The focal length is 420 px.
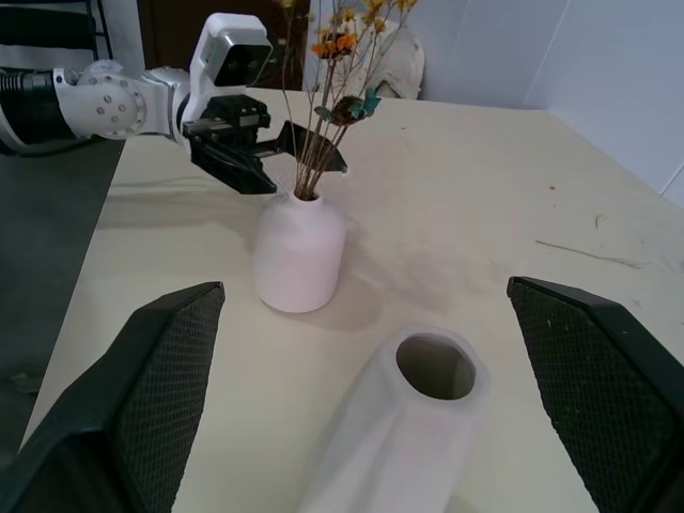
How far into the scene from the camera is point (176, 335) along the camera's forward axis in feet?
0.243

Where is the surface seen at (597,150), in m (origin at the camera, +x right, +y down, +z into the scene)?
(0.481, -0.193, 0.770)

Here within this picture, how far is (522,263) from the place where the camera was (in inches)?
18.30

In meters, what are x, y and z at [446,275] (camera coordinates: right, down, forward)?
(0.112, 0.021, 0.429)

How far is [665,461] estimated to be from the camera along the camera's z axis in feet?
0.200

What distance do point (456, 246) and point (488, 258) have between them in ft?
0.120

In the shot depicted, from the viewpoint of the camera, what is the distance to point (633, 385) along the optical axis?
2.48 inches

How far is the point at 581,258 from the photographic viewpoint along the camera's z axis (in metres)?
0.489

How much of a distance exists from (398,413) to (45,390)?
254 mm

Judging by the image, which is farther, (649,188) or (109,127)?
(649,188)

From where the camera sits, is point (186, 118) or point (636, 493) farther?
point (186, 118)

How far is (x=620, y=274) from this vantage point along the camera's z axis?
1.562 ft

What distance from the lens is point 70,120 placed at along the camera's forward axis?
13.31 inches

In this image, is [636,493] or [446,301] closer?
[636,493]

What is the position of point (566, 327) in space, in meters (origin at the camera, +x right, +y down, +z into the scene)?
(0.044, 0.014, 0.080)

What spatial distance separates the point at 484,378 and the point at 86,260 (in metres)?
0.348

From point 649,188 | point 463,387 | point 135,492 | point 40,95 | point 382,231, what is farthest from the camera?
point 649,188

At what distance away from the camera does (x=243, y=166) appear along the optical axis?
12.30 inches

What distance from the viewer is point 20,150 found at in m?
0.345

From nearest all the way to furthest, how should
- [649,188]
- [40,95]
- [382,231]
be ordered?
[40,95] → [382,231] → [649,188]

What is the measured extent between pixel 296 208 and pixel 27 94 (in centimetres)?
23.0

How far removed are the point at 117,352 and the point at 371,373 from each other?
4.52 inches
